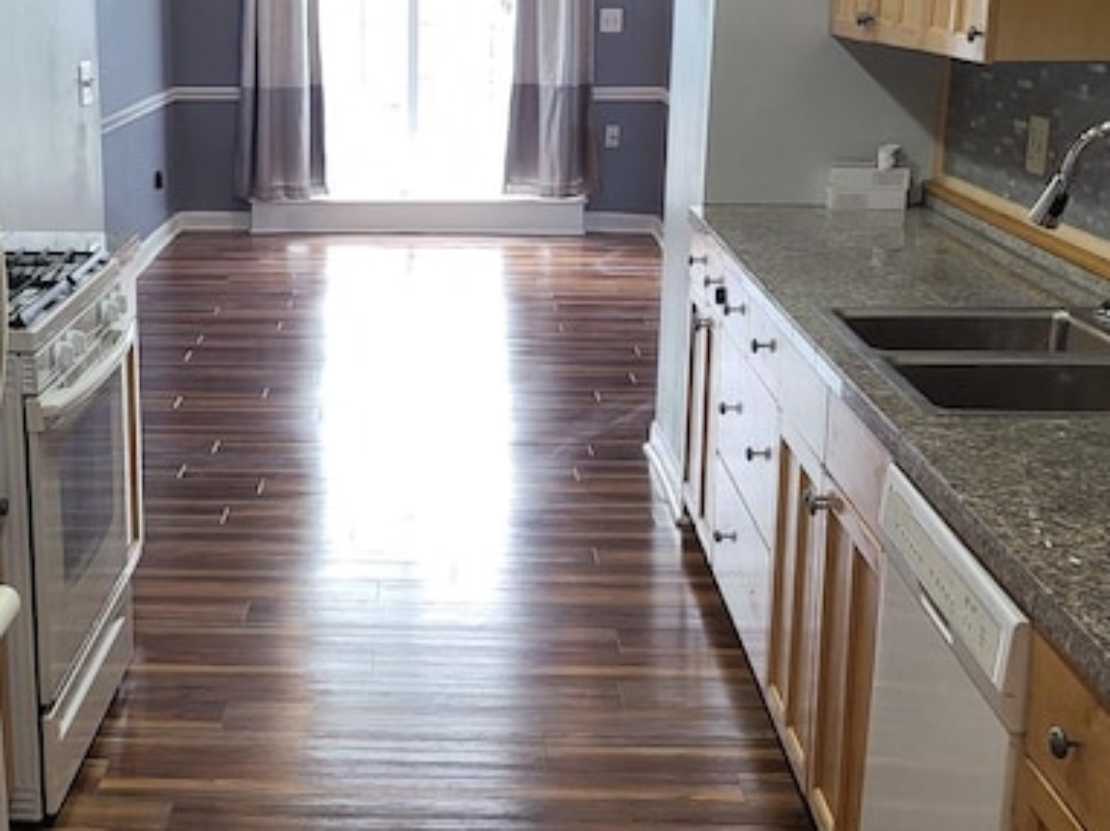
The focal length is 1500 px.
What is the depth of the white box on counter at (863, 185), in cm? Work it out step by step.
Endpoints: (824, 189), (910, 189)
True span ≈ 22.9 cm
Apparent span = 910 - 824 = 86 px
Depth = focal length × true span / apparent span = 1500 × 22.9 / 86 = 399.4 cm
